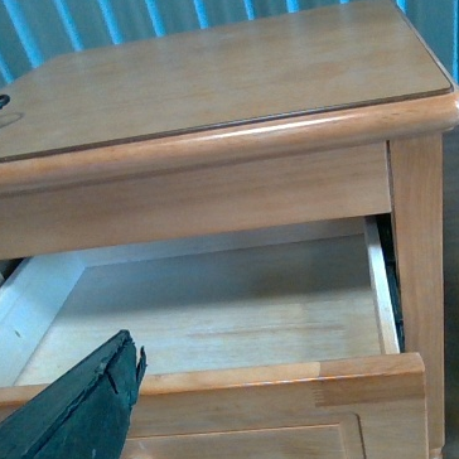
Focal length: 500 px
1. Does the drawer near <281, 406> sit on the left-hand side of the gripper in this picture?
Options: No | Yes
Yes
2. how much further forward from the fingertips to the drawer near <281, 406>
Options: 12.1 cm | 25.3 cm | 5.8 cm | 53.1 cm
12.1 cm
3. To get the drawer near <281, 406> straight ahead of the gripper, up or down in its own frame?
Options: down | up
down
